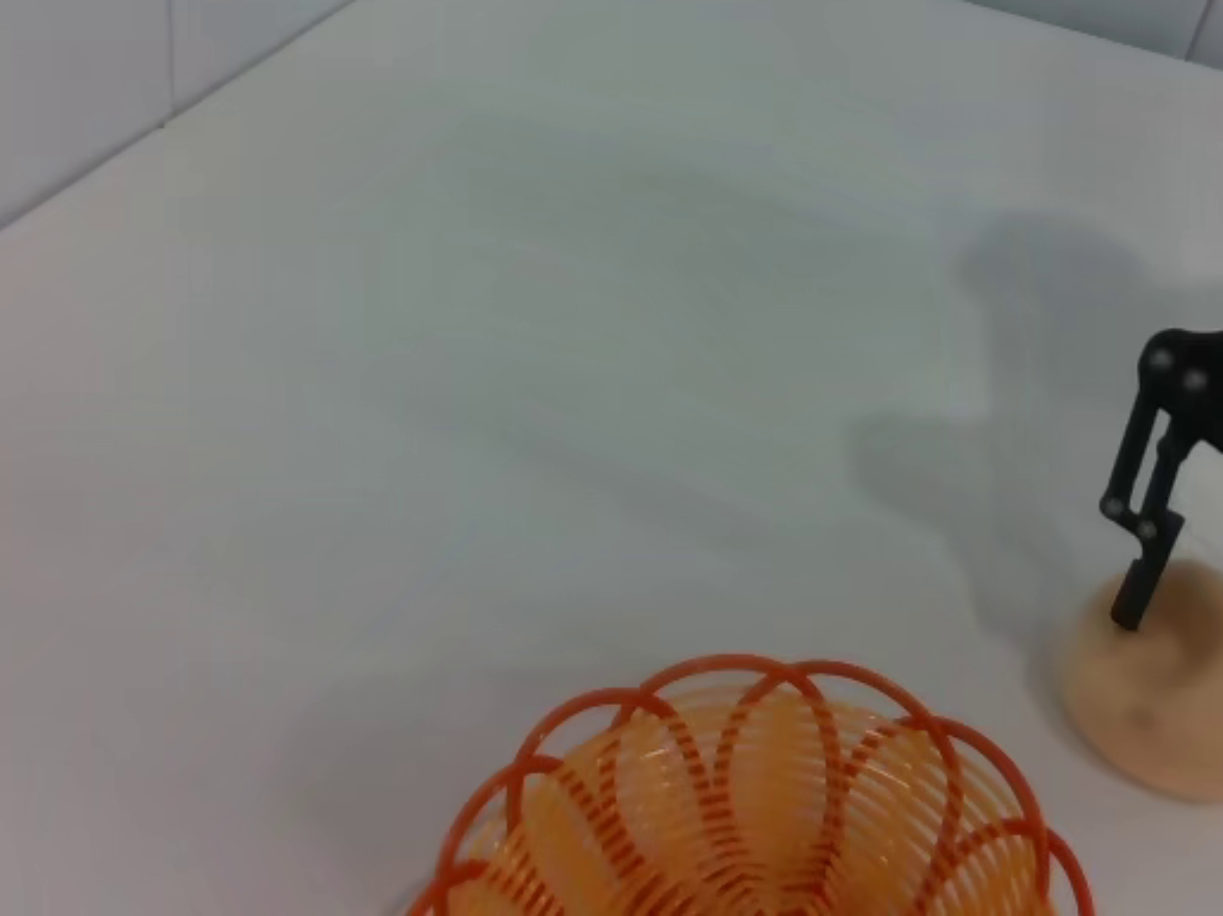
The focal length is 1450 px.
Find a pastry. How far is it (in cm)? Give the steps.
Pixel: (1181, 714)
Edge pixels: (1147, 610), (1194, 799)
Span in the image = √((1194 - 1147)² + (799 - 610)²) = 195 px
Physical span ≈ 5.1 cm
Depth = focal length × physical span / span in the image = 1450 × 5.1 / 195 = 37.9 cm
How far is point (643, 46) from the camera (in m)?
0.721
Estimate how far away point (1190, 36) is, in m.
0.804
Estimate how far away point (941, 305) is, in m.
0.570
